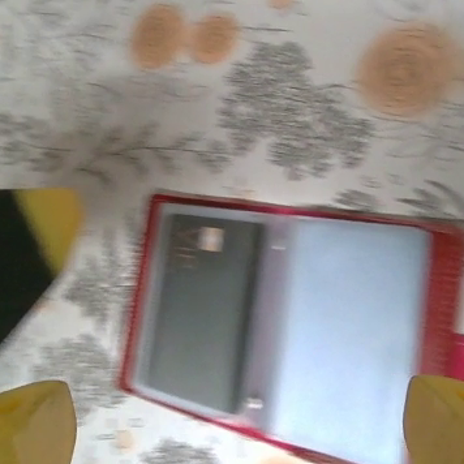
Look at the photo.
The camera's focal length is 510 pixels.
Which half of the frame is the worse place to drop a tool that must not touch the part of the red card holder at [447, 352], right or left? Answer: right
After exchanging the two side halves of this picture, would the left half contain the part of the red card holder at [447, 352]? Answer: yes
